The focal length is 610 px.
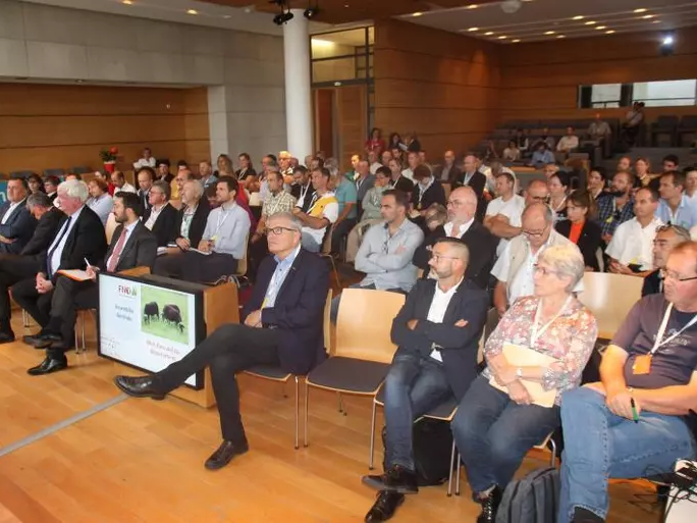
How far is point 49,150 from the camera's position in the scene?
1223 centimetres

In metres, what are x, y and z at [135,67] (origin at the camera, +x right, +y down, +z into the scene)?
(-4.18, -3.79, 12.03)

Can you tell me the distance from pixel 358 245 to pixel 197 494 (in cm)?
317

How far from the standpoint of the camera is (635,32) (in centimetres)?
1575

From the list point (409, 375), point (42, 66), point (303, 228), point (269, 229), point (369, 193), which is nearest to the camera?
point (409, 375)

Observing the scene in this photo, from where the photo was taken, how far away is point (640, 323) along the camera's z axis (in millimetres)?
2628

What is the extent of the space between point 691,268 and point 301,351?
1.89m

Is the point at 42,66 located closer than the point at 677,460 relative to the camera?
No

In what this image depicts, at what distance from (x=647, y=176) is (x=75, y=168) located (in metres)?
10.4

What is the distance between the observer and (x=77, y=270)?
185 inches

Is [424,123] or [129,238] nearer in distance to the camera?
[129,238]

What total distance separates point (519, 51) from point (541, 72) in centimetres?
90

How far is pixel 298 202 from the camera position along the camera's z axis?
7192mm

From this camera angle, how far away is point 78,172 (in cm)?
1223

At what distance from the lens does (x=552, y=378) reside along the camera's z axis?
101 inches

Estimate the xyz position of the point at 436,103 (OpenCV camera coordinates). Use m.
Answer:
(2.12, -3.80, 14.78)

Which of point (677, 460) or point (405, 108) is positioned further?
point (405, 108)

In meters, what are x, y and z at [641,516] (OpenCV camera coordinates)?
(1.29, 1.12, 2.71)

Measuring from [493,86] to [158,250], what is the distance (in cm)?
1437

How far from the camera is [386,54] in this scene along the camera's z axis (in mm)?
12968

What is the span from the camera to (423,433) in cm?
292

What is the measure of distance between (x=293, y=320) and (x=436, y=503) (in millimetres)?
1177

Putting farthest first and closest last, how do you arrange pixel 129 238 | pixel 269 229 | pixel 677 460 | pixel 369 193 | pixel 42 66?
pixel 42 66 > pixel 369 193 > pixel 129 238 > pixel 269 229 > pixel 677 460
